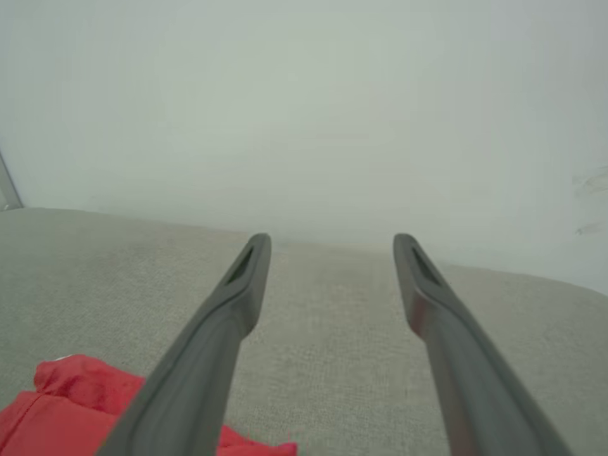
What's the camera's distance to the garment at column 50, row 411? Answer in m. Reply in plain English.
Looking through the camera, the garment at column 50, row 411 is about 0.213 meters away.

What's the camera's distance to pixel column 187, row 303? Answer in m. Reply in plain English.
Looking through the camera, pixel column 187, row 303 is about 0.358 meters away.

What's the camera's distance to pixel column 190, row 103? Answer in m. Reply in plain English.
Looking through the camera, pixel column 190, row 103 is about 0.635 meters away.

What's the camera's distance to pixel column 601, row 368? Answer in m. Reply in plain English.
Looking through the camera, pixel column 601, row 368 is about 0.285 meters away.

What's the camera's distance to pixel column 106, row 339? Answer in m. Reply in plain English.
Looking through the camera, pixel column 106, row 339 is about 0.312 meters away.

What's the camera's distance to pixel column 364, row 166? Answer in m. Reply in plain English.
Looking through the camera, pixel column 364, row 166 is about 0.593 meters away.

